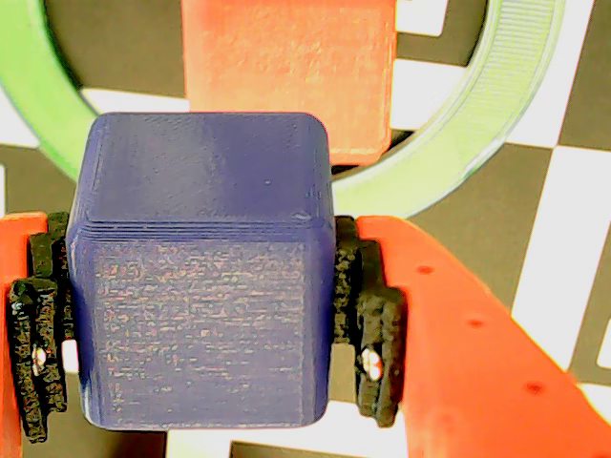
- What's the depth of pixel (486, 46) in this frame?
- 8.6 centimeters from the camera.
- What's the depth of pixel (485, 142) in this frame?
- 9.2 centimeters from the camera.
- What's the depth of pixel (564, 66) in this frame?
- 8.7 centimeters from the camera.
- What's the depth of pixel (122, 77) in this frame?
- 9.0 centimeters from the camera.
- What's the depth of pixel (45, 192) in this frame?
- 9.8 centimeters from the camera.
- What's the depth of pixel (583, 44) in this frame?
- 8.6 centimeters from the camera.
